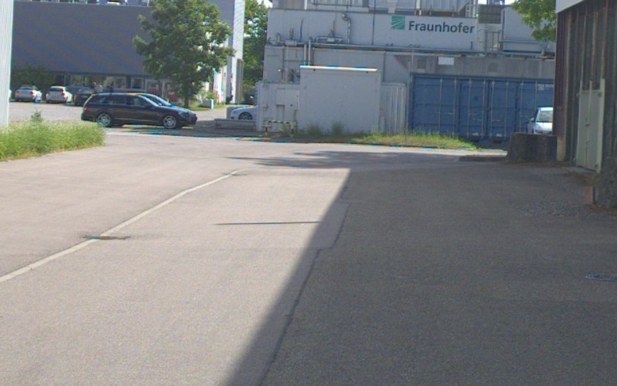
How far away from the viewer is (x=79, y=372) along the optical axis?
513 inches

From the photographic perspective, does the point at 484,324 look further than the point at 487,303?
No

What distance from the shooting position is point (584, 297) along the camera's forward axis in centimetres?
1840

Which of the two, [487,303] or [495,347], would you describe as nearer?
[495,347]

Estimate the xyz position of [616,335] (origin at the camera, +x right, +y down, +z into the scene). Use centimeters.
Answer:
(204, 93, 1549)

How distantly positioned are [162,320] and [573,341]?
286cm

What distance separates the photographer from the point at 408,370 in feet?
43.5

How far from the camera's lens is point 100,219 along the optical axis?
28.7m

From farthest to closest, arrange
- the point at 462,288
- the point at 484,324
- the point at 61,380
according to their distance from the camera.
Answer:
the point at 462,288, the point at 484,324, the point at 61,380

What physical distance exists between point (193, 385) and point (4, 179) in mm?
25039

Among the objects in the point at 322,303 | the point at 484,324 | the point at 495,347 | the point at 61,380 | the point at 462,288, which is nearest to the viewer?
the point at 61,380

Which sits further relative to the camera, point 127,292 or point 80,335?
point 127,292

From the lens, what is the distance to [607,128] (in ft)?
178

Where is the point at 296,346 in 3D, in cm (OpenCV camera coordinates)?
(-7, 94, 1432)

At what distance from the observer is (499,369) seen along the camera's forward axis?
13.3m

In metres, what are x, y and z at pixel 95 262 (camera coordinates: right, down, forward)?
(-1.98, 0.65, 21.67)

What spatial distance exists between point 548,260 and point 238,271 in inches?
139

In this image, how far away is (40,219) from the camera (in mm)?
27749

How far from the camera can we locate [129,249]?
23.8 meters

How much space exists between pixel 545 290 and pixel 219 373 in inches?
249

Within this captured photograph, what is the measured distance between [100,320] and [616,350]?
3.58 m

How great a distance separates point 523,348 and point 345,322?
65.9 inches

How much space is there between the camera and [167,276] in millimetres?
19912
